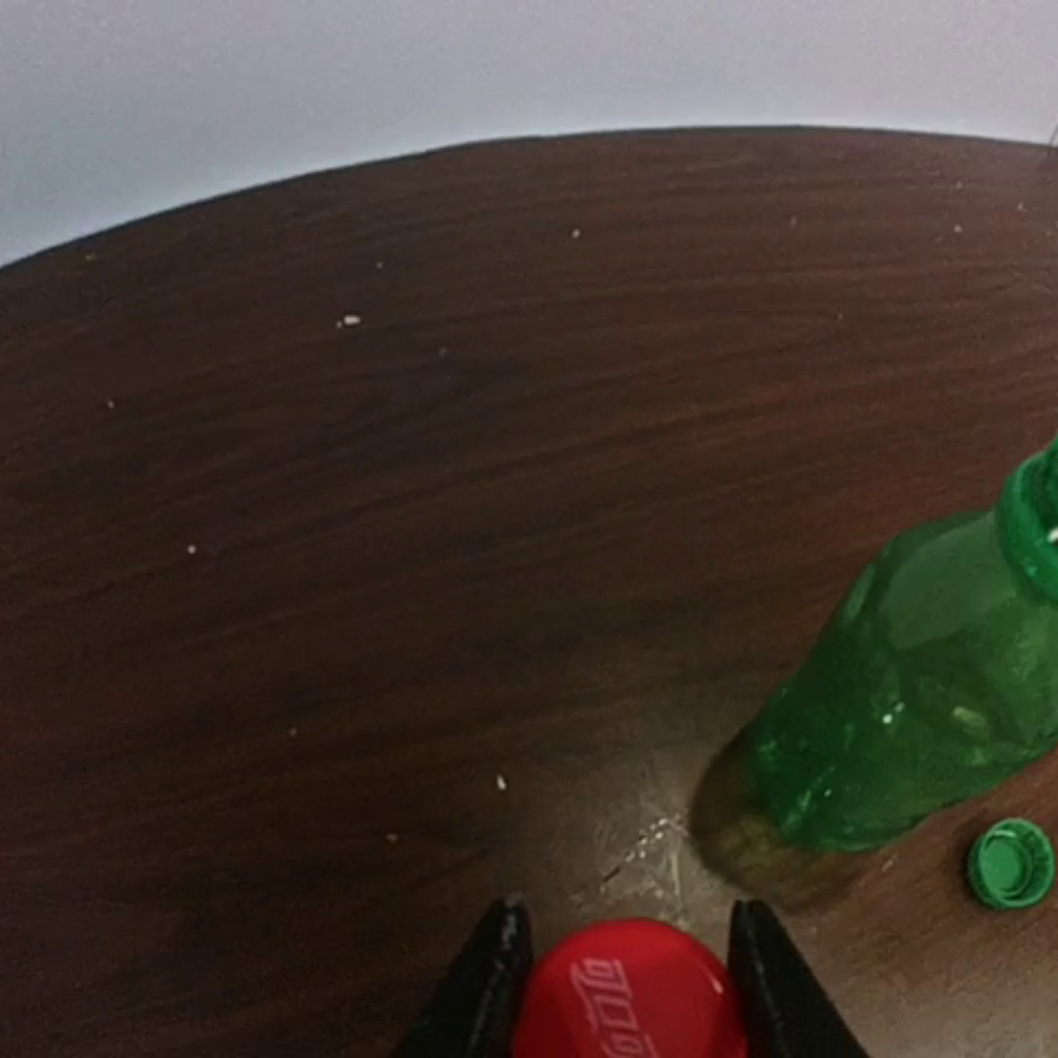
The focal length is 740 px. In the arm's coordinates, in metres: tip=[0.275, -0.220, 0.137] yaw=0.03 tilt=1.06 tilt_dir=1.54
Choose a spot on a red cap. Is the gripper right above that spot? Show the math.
Red cap: at (629, 990)
Spot straight below the gripper: (628, 935)
Error right in the image: about -0.001 m
Error up in the image: about -0.009 m
Image right, in the arm's axes = (cos(yaw), sin(yaw)) = (cos(0.03), sin(0.03)) = (1.000, 0.030)
Image up, in the arm's axes = (-sin(yaw), cos(yaw)) = (-0.030, 1.000)
Move = error right * image right + error up * image up = -0.001 * (1.000, 0.030) + (-0.009) * (-0.030, 1.000) = (-0.001, -0.009) m
Goal = tip + move = (0.275, -0.220) + (-0.001, -0.009) = (0.274, -0.229) m
Length of the move = sqrt((-0.001)^2 + (-0.009)^2) = 0.009 m
Lined up (within 0.02 m)? 0.009 < 0.02, so yes
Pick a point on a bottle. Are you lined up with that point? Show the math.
Bottle: at (937, 684)
Spot straight below the gripper: (628, 935)
Error right in the image: about 0.062 m
Error up in the image: about 0.047 m
Image right, in the arm's axes = (cos(yaw), sin(yaw)) = (cos(0.03), sin(0.03)) = (1.000, 0.030)
Image up, in the arm's axes = (-sin(yaw), cos(yaw)) = (-0.030, 1.000)
Move = error right * image right + error up * image up = 0.062 * (1.000, 0.030) + 0.047 * (-0.030, 1.000) = (0.061, 0.049) m
Goal = tip + move = (0.275, -0.220) + (0.061, 0.049) = (0.336, -0.171) m
Length of the move = sqrt(0.061^2 + 0.049^2) = 0.078 m
Lined up (within 0.02 m)? 0.078 >= 0.02, so no
